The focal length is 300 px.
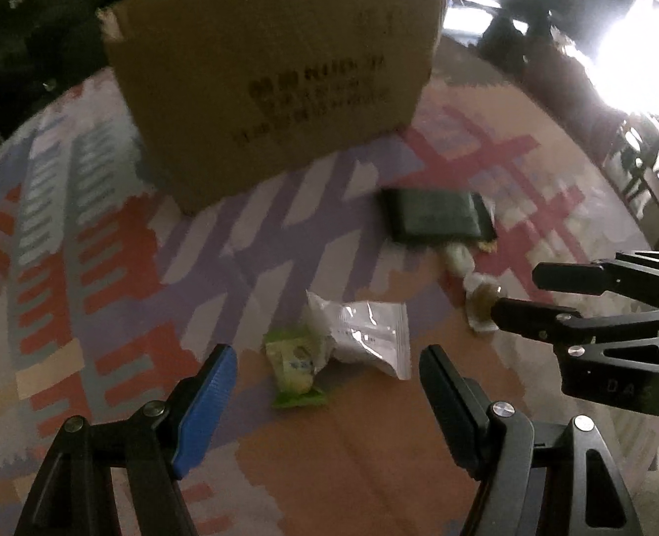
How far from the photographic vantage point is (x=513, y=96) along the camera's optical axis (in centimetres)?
34.3

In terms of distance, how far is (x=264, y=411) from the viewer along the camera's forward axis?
0.163m

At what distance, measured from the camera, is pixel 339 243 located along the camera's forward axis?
213 mm

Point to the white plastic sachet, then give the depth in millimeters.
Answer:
[372,335], 168 millimeters

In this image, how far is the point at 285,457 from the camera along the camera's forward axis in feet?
0.498

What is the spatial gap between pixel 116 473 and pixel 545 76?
827 mm

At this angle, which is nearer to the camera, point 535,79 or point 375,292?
point 375,292

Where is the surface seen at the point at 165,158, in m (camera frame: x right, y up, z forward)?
(-0.100, 0.067, 0.158)

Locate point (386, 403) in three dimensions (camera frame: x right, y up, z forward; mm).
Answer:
(35, -82, 169)

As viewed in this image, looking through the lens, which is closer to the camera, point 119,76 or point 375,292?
point 119,76

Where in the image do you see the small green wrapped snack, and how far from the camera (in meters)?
(295, 369), 0.163 meters

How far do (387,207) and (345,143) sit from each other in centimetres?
7.4

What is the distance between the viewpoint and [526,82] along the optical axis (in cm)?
44.7

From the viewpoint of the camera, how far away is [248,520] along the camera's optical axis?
0.131 meters

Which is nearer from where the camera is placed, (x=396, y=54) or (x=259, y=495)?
(x=259, y=495)

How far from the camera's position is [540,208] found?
0.810ft

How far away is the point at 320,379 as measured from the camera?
0.173m

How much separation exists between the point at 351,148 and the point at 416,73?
90 mm

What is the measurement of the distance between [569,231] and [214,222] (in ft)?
1.092
